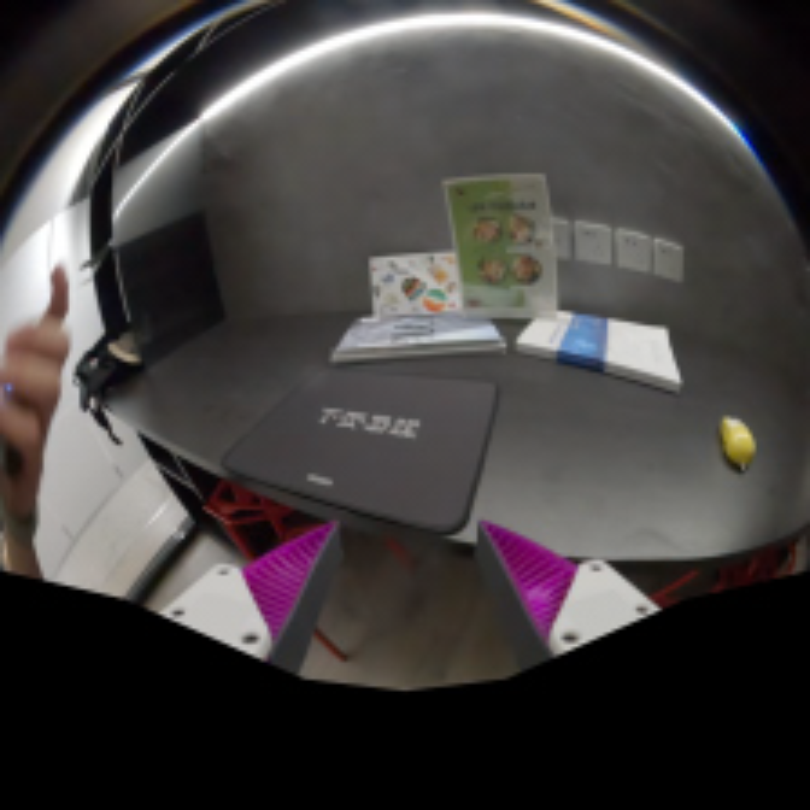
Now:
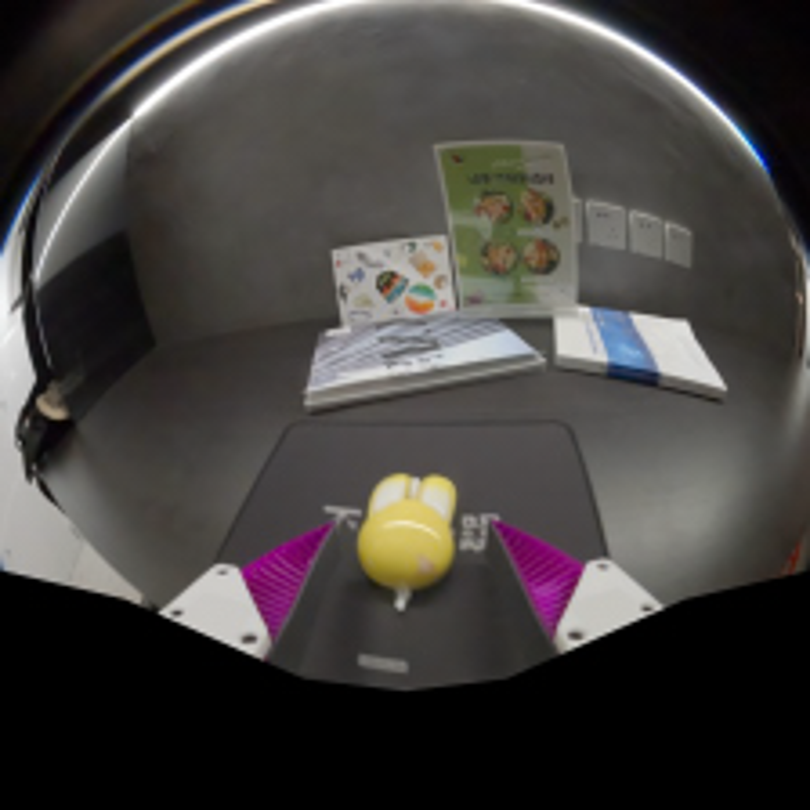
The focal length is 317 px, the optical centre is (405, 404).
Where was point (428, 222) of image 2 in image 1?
[443, 240]
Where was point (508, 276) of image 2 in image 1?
[499, 285]
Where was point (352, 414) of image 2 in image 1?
[359, 367]
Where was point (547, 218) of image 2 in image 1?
[531, 238]
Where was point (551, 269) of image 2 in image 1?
[534, 280]
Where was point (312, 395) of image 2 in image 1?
[336, 354]
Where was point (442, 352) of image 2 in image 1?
[433, 335]
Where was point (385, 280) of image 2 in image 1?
[408, 284]
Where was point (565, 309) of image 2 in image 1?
[547, 313]
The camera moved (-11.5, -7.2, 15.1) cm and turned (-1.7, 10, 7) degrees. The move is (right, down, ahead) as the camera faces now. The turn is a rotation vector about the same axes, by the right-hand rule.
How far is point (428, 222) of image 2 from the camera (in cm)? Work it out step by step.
Same point in image 1: (443, 240)
Lens distortion: too large to triangulate
Depth ≈ 50.8 cm
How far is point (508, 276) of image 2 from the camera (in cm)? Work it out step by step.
Same point in image 1: (499, 285)
Lens distortion: too large to triangulate
Depth ≈ 47.5 cm
